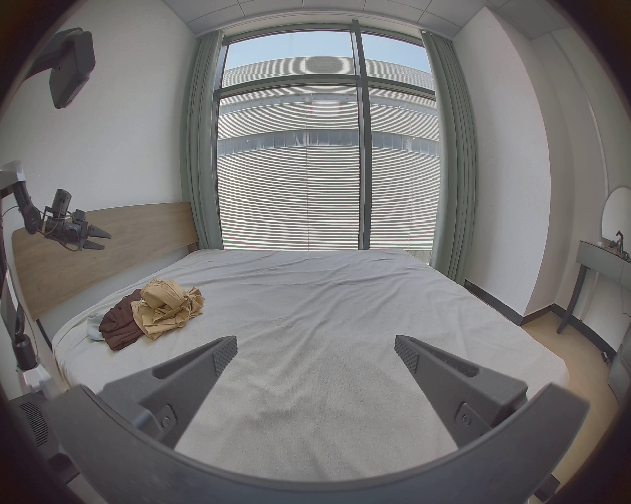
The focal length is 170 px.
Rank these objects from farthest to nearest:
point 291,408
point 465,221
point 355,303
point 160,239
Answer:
point 465,221
point 160,239
point 355,303
point 291,408

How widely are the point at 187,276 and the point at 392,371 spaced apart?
1122 mm

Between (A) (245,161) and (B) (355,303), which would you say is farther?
(A) (245,161)

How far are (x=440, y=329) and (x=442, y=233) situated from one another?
1.251 m

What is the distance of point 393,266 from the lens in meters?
1.047

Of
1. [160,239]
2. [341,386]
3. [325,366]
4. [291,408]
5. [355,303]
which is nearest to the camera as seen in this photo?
[291,408]

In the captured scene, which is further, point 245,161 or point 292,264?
point 245,161

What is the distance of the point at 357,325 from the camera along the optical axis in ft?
1.741

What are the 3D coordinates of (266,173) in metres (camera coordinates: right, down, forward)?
(-0.449, -0.736, 1.468)

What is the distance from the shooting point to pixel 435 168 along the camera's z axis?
1.310 m

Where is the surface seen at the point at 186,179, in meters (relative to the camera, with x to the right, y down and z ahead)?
(-1.225, -0.687, 1.307)

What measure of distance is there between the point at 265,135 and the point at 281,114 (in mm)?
264

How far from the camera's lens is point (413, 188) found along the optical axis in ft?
4.519

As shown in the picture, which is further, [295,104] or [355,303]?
[295,104]

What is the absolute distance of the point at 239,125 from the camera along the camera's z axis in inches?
52.94

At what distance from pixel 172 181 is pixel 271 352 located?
1681 mm

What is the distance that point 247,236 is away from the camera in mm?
1605

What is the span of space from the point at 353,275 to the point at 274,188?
1.092m

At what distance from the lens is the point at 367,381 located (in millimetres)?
323

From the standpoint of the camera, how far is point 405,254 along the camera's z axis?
1.316 metres

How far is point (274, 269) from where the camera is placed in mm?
1039

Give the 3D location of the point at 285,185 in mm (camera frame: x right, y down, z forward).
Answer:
(-272, -611, 1498)

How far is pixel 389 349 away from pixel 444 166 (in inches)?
63.97
